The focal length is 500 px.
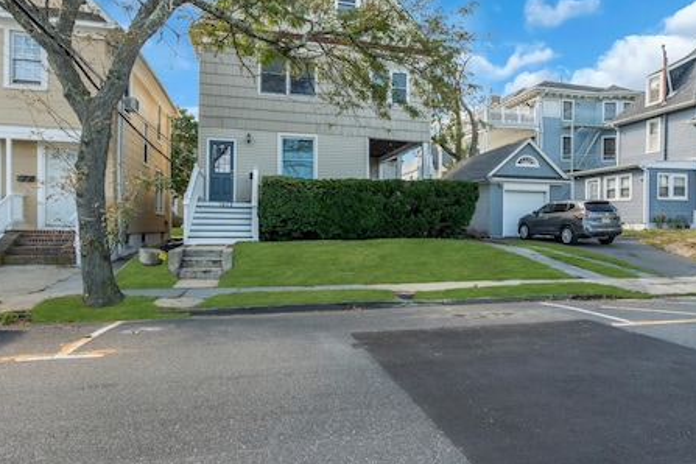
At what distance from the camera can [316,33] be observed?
10.0 metres

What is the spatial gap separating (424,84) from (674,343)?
24.6 ft

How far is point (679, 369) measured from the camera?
4928 millimetres

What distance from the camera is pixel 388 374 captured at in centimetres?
487

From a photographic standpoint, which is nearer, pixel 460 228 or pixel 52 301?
pixel 52 301

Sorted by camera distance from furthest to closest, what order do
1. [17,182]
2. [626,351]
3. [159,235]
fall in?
[159,235]
[17,182]
[626,351]

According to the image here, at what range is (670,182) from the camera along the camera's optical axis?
999 inches

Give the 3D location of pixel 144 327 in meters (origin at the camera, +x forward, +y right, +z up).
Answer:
(7.31, -2.94, -1.38)

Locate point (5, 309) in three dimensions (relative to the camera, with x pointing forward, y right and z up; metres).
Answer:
(8.26, -5.53, -1.24)

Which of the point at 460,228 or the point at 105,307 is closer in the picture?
the point at 105,307

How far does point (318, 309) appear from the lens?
8.95 m

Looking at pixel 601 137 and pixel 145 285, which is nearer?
pixel 145 285

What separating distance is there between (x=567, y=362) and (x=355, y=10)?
27.1ft

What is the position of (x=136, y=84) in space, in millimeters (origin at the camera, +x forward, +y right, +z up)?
(18619, -7801, 5453)

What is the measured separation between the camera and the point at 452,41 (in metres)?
10.4

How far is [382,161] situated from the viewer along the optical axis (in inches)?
935

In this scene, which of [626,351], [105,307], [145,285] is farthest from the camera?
[145,285]

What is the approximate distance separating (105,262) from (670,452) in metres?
8.42

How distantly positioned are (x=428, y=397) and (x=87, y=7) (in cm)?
1617

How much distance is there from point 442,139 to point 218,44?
23962 mm

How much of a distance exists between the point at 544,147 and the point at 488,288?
82.3 ft

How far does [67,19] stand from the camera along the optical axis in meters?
8.55

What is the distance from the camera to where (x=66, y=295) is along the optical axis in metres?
9.44
